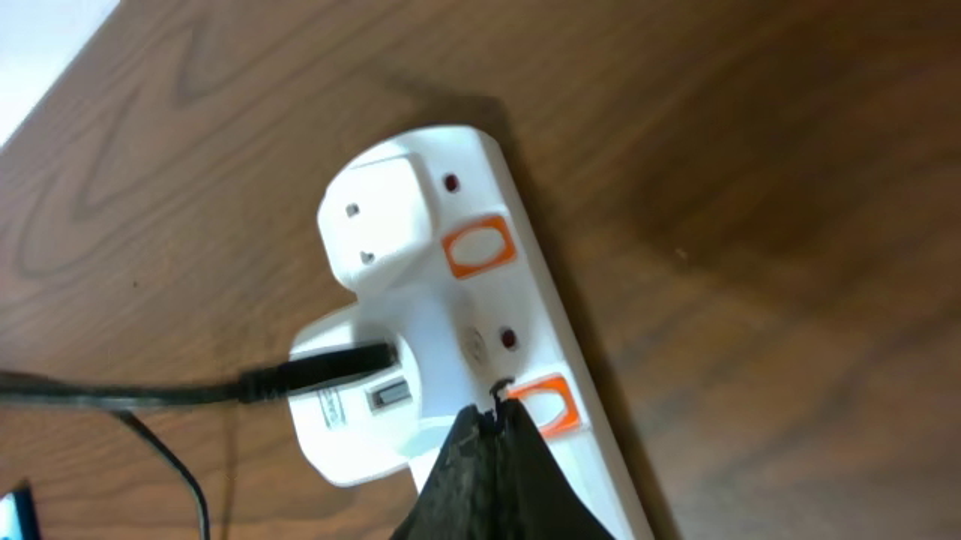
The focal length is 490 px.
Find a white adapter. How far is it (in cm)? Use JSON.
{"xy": [436, 257], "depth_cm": 16.2}
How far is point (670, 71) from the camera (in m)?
0.154
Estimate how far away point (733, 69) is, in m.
0.146
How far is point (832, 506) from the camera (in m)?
0.132
